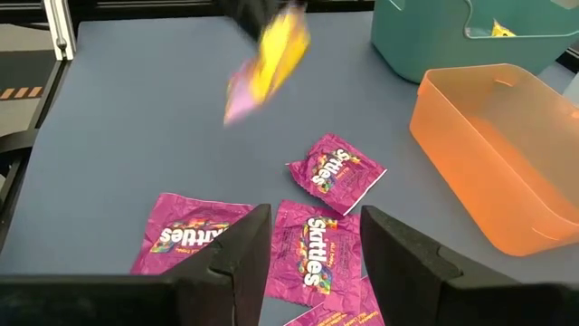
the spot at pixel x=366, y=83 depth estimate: 38.8 cm
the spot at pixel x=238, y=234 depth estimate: 7.7 cm
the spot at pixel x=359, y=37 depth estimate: 46.9 cm
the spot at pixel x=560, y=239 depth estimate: 20.2 cm
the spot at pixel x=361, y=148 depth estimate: 30.9 cm
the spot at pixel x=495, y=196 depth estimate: 23.2 cm
